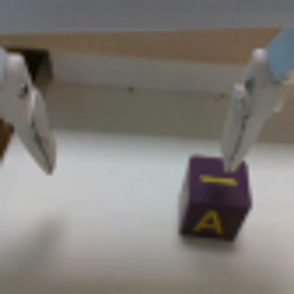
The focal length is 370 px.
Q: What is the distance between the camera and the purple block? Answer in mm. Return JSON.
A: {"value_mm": 194}
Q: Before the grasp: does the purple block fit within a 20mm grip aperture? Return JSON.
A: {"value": false}
